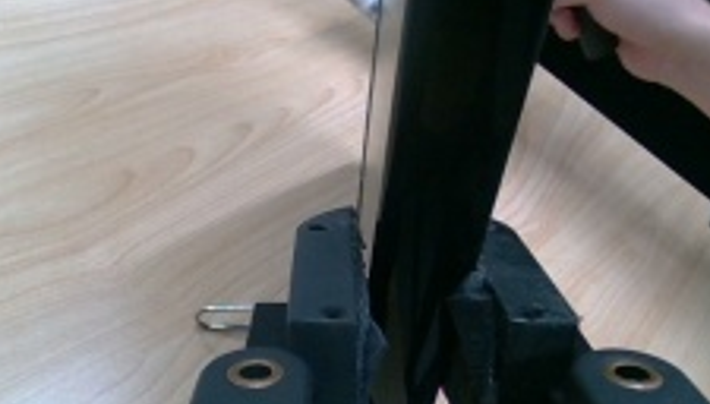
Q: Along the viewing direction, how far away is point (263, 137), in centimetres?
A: 42.7 centimetres
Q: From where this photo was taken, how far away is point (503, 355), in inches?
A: 3.1 inches
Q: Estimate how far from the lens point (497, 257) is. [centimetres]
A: 9.5 centimetres
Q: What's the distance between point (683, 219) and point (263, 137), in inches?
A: 13.9 inches
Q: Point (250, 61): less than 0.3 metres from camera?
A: no
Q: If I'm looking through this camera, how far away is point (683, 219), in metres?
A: 0.561 metres
